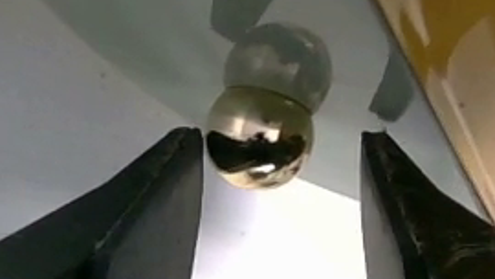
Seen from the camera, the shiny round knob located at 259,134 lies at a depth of 139 millimeters.
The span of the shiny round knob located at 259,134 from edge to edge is 21 millimeters.
